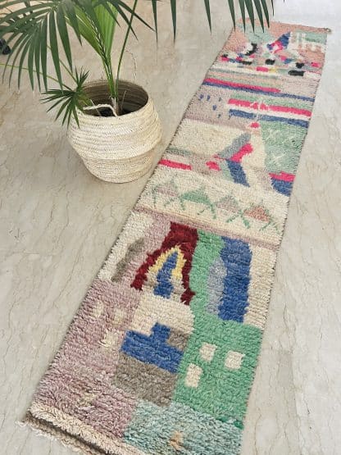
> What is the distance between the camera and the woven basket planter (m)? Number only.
2.39
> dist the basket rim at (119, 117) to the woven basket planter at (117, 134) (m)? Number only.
0.06
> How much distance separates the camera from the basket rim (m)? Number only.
2.37
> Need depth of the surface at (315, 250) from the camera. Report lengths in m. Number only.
2.46
